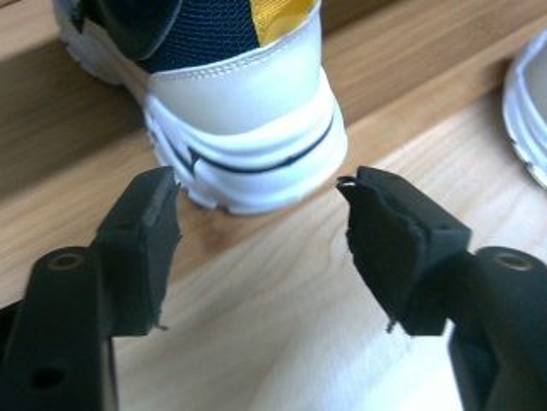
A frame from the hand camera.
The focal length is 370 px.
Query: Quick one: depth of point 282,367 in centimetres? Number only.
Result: 14.7
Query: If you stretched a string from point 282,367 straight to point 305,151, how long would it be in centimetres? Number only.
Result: 8.5
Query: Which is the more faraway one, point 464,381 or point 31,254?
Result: point 31,254
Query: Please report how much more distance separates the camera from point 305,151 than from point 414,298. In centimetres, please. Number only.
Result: 6.1
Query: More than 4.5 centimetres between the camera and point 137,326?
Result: Yes.
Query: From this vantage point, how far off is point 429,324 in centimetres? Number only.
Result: 8.7
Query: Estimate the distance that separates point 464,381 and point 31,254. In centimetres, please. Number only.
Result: 16.5
